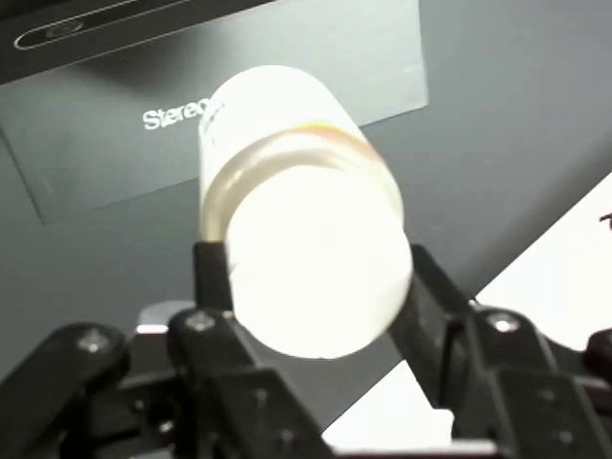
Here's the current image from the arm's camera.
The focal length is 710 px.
**Question:** What's the distance from my viewpoint to pixel (470, 97)? (Unit: centimeters)
**Answer:** 50.5cm

**Question:** Pixel (487, 266) and pixel (157, 352): distance? (Unit: centimeters)
**Answer:** 50.4cm

**Question:** Does pixel (157, 352) appear closer to the camera than pixel (412, 163) in this picture? Return a boolean.
**Answer:** true

**Question:** How far is pixel (65, 116) from where the picture was taken? (Unit: centimeters)
**Answer:** 30.7cm

**Question:** Which one is more distant from the lens: pixel (309, 434) or pixel (487, 266)?
**Answer:** pixel (487, 266)

